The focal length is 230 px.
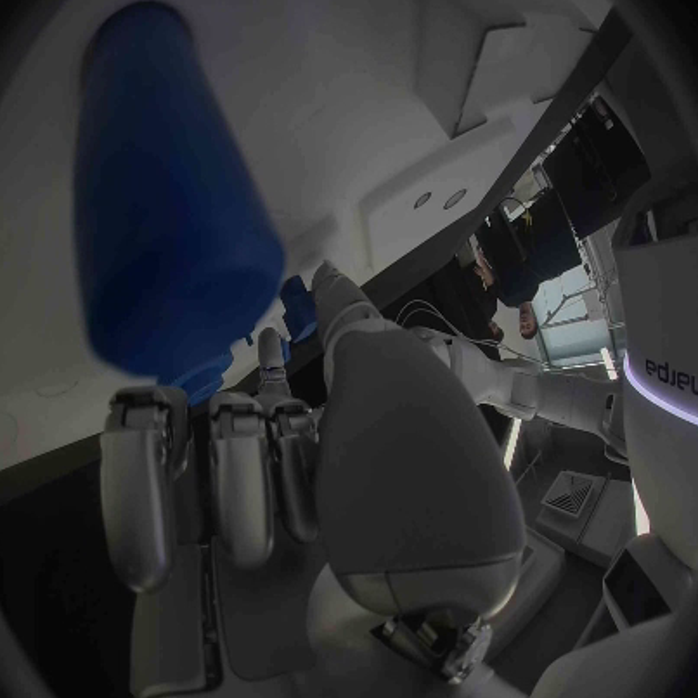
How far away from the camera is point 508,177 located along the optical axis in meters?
0.226

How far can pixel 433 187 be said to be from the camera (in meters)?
0.131

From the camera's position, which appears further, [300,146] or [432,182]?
[432,182]

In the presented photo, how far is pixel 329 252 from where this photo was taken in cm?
13.4

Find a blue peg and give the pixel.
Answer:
[161,217]

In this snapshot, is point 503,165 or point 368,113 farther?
point 503,165

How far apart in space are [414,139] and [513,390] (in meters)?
0.513

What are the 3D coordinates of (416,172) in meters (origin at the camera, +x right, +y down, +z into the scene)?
(0.038, -0.079, 0.114)

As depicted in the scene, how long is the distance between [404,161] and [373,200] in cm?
2.3

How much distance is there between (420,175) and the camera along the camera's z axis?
0.374 feet

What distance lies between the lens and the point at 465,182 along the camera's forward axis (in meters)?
0.149

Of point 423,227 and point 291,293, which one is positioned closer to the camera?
point 291,293

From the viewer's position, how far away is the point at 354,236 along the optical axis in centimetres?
14.4

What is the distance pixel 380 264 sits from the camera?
0.751 ft

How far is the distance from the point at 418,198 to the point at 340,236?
0.055 meters

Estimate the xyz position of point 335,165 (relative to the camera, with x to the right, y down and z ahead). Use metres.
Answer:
(-0.005, -0.059, 0.082)

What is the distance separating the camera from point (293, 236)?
0.356ft

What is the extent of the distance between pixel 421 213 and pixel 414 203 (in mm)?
28
